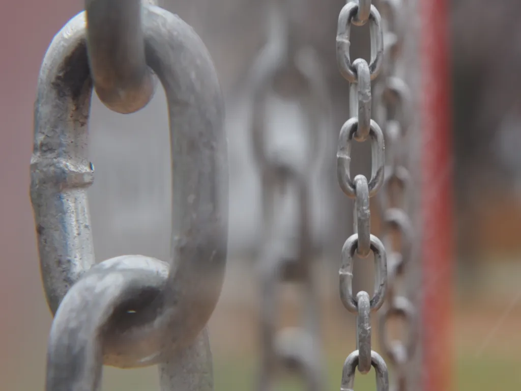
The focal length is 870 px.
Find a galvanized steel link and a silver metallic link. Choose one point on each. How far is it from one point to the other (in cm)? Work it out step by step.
Galvanized steel link: at (348, 274), depth ~ 42.6 cm
Silver metallic link: at (364, 331), depth ~ 41.8 cm
Gap across the image ~ 2.8 cm
Depth gap = 42.6 - 41.8 = 0.8 cm
Distance = sqrt(gap across the image**2 + depth gap**2) = sqrt(2.8**2 + 0.8**2) = 2.9 cm
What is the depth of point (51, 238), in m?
0.397
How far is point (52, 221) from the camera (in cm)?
39.7
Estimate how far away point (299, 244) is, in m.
0.630
